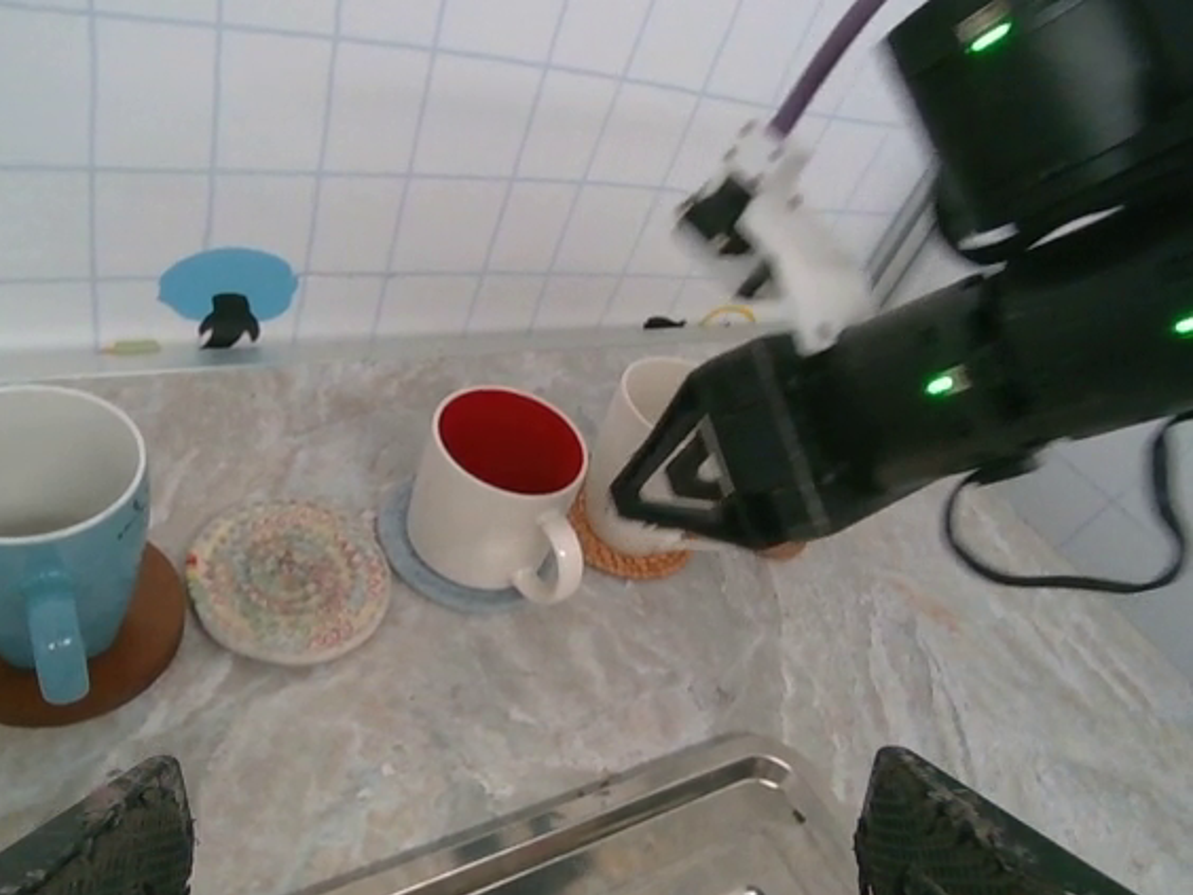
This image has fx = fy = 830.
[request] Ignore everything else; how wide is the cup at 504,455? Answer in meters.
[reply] approximately 0.083 m
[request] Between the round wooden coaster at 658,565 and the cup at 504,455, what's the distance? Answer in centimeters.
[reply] approximately 12.5 cm
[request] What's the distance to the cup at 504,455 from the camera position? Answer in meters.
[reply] approximately 0.472 m
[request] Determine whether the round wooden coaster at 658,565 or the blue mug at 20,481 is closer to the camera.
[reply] the blue mug
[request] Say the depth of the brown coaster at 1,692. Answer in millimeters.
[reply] approximately 347 mm
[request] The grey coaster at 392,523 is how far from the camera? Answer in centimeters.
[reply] approximately 48.1 cm
